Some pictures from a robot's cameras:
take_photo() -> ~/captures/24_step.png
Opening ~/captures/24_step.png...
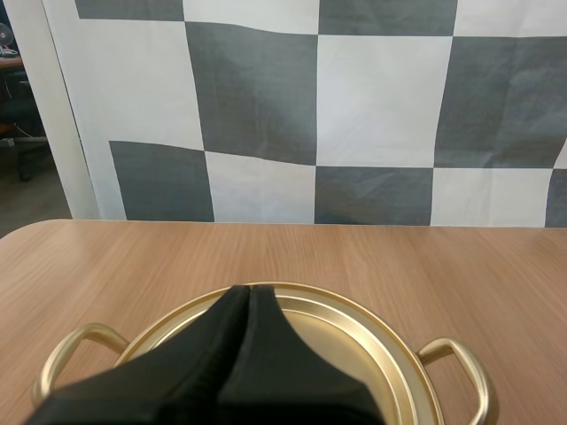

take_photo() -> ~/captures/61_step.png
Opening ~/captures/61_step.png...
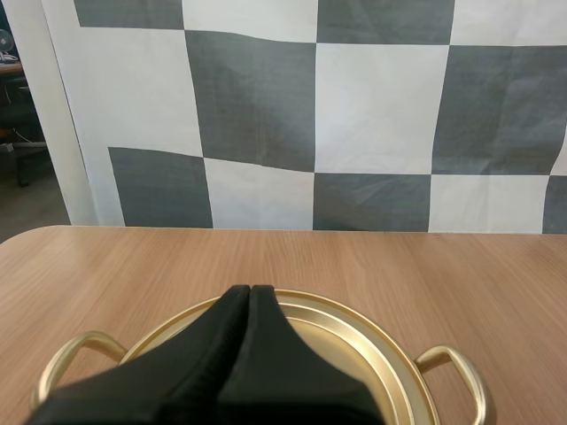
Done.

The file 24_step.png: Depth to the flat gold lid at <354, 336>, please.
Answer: Depth: 218 mm.
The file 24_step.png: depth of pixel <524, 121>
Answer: Its depth is about 428 mm.
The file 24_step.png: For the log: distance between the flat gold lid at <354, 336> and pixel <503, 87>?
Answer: Straight line: 377 mm.
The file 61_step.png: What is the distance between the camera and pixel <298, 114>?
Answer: Somewhere near 438 mm.
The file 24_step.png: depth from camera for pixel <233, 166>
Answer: Maybe 473 mm.
